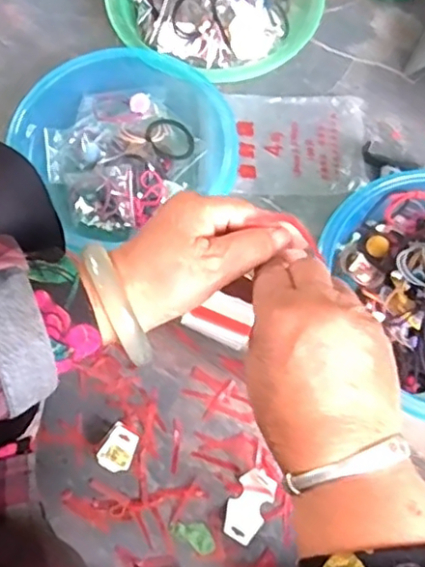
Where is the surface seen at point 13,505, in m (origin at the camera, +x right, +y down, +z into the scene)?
(-0.136, 0.147, 0.432)

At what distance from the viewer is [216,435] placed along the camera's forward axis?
78.1 cm

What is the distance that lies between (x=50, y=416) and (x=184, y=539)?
0.208m

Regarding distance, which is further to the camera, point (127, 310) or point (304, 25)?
point (304, 25)

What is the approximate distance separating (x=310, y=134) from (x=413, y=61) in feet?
0.490

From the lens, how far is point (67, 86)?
0.622 meters

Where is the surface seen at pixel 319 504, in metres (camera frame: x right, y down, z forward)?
(0.046, 0.096, 0.299)

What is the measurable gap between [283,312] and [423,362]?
295mm

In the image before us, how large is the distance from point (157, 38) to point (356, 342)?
18.21 inches

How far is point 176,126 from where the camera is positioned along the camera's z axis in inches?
25.62

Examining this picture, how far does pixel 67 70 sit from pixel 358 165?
1.071 feet

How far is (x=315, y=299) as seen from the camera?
315mm

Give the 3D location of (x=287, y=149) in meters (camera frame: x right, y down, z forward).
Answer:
(0.081, -0.151, 0.685)

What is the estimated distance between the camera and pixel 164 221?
34.8 cm

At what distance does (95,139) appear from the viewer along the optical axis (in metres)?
0.629

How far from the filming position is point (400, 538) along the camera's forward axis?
28.2cm

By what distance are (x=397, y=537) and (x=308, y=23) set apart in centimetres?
53.7

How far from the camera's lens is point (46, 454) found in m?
0.765

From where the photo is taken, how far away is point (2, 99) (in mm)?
673
